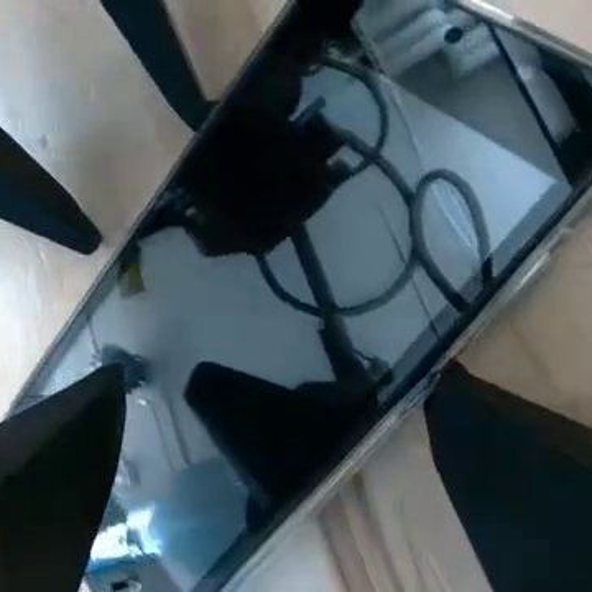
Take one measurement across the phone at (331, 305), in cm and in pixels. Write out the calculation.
Real size ≈ 7.6 cm
Opposite edges: (177, 164), (427, 393)
Size in the image = √((427 − 177)² + (393 − 164)²) = 339 px
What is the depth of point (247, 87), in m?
0.12
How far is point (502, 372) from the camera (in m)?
0.10
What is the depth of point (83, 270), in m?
0.15
